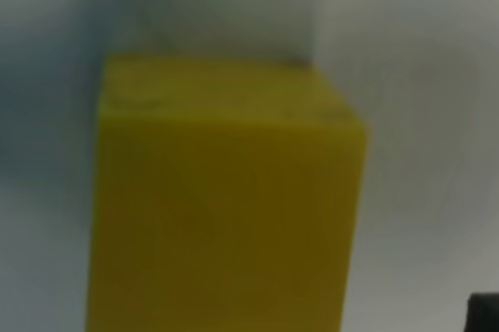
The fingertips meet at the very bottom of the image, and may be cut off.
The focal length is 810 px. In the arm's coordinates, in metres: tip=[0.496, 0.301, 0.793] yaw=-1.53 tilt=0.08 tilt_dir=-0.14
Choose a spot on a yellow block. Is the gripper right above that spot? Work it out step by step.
Yellow block: pixel (230, 161)
Going straight down, the gripper lands at: (174, 313)
Offset right in the image ~ 0.008 m
Offset up in the image ~ 0.025 m
Image right, in the arm's axes = (cos(yaw), sin(yaw)) = (cos(-1.53), sin(-1.53)) = (0.041, -0.999)
Image up, in the arm's axes = (-sin(yaw), cos(yaw)) = (0.999, 0.041)
Move = offset right * image right + offset up * image up = 0.008 * (0.041, -0.999) + 0.025 * (0.999, 0.041) = (0.025, -0.007) m
Target = tip + move = (0.496, 0.301) + (0.025, -0.007) = (0.521, 0.294) m
Length of the move = sqrt(0.025**2 + (-0.007)**2) = 0.026 m
Lined up (within 0.02 m)? 0.026 >= 0.02, so no
